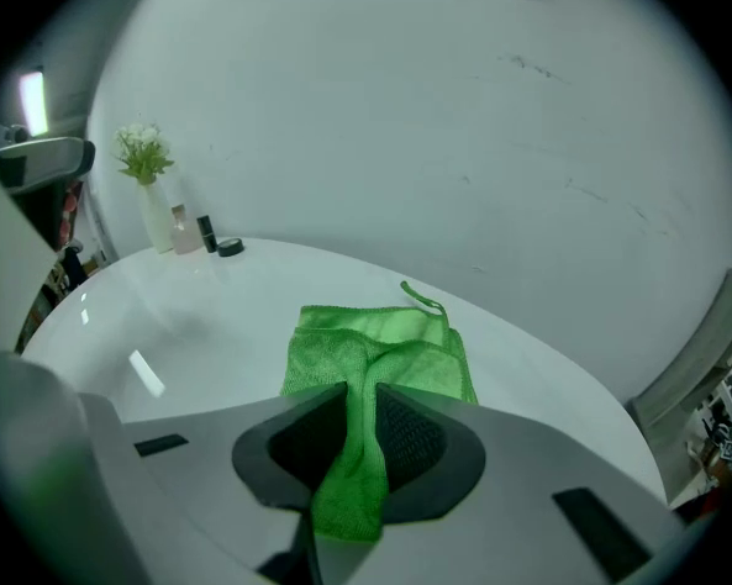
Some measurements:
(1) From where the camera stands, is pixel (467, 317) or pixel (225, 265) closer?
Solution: Checking pixel (467, 317) against pixel (225, 265), the one with less depth is pixel (467, 317).
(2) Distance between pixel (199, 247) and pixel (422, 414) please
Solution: Between pixel (199, 247) and pixel (422, 414), the distance is 20.0 inches.
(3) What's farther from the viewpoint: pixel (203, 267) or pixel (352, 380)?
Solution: Of pixel (203, 267) and pixel (352, 380), the one sitting further away is pixel (203, 267).
